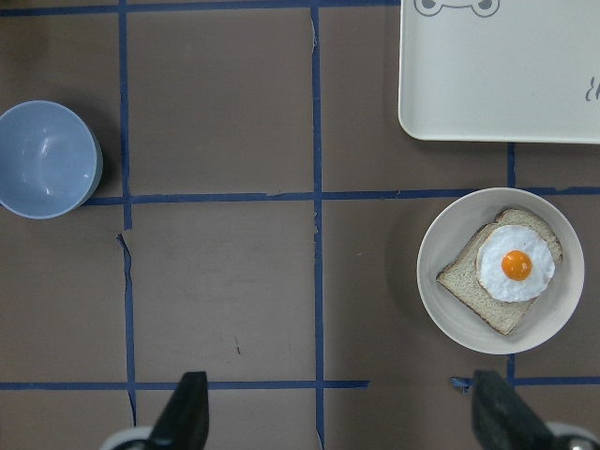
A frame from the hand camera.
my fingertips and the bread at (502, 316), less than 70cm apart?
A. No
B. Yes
B

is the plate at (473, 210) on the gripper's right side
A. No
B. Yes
B

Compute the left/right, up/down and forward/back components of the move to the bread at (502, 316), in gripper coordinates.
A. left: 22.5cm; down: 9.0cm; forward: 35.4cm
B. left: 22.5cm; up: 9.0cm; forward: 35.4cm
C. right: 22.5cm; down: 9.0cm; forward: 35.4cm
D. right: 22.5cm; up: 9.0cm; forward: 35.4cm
C

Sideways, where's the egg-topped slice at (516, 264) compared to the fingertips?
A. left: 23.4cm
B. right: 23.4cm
B

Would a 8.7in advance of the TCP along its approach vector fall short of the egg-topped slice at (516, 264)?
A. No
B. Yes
B

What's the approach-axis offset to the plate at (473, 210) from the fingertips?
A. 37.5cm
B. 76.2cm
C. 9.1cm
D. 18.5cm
A

